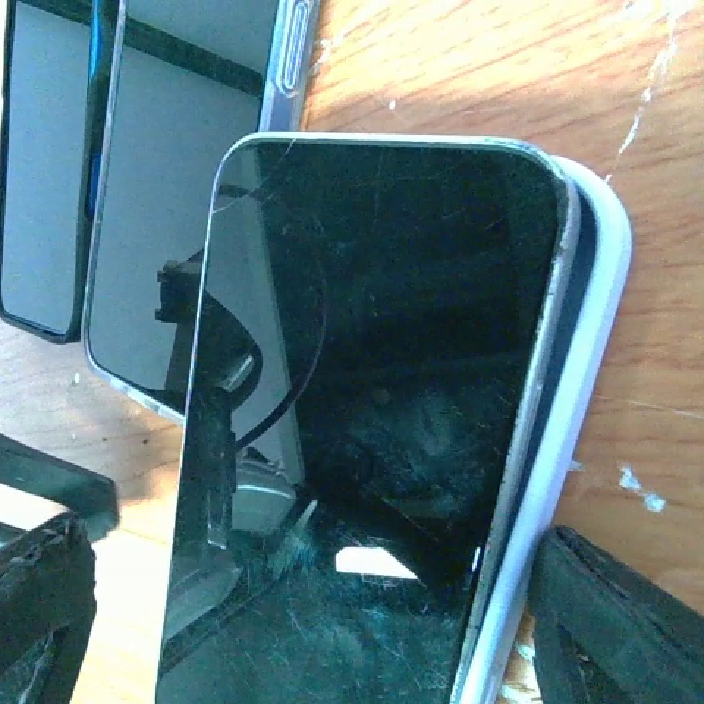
how far till the fingertips are even with the phone @ (385, 275)
about 0.6 inches
gripper to the phone @ (385, 275): go left or go right?
right
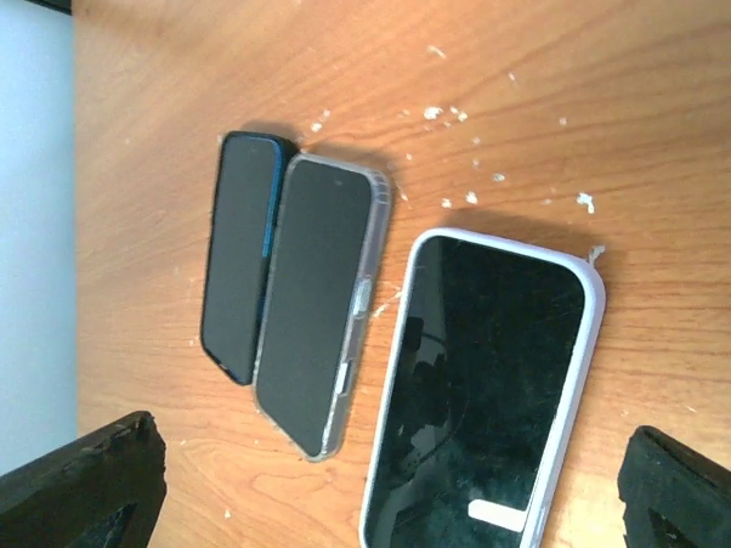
how far till the fingertips are even with the case @ (527, 521)
about 1.2 inches
gripper to the dark phone @ (255, 159): go left or go right?
left
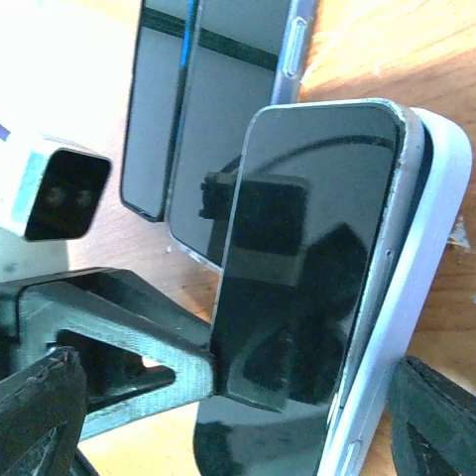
how far till the fingertips are even with the phone @ (333, 173)
about 0.9 inches
gripper to the phone @ (333, 173): go left or go right?
right
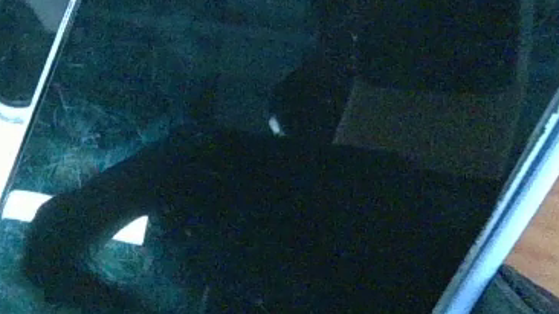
how far till the fingertips are even with the phone @ (341, 44)
about 0.4 inches
gripper to the phone @ (341, 44): go left or go right?
right
